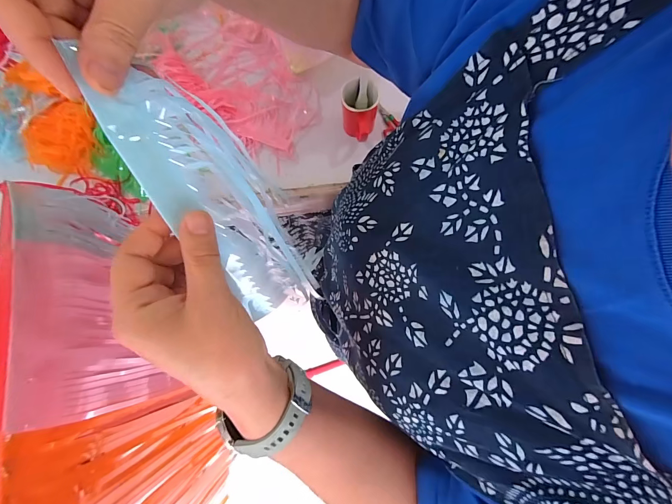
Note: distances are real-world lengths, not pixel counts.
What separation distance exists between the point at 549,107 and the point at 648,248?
0.254 feet

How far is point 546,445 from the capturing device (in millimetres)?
162

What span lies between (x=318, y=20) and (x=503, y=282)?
0.267 m

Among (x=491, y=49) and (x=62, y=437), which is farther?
(x=62, y=437)

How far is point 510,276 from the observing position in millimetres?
174

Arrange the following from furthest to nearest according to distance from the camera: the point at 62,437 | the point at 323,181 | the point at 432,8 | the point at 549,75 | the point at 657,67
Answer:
the point at 323,181 → the point at 62,437 → the point at 432,8 → the point at 549,75 → the point at 657,67

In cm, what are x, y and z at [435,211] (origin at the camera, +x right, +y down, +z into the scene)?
(6.7, -2.7, 21.0)

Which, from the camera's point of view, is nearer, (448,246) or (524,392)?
(524,392)

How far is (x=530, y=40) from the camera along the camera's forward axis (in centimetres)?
16.3

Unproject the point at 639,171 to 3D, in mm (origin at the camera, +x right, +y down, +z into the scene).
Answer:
(123, -33, 127)

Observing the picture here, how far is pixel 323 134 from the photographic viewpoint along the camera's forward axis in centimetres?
69.2

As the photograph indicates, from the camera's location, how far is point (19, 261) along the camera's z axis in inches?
11.40

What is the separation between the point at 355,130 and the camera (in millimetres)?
662

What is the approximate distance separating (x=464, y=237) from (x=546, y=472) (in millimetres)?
131

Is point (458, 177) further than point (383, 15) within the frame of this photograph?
No

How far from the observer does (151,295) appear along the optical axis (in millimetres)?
174

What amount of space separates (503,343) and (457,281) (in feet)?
0.138

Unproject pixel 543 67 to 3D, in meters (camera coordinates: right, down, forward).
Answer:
(0.104, -0.093, 0.158)

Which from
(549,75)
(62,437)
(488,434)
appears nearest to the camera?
(549,75)

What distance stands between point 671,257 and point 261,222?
221mm

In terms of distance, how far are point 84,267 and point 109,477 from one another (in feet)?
0.663

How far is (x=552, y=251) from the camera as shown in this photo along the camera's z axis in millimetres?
154

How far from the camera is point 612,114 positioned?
134 millimetres
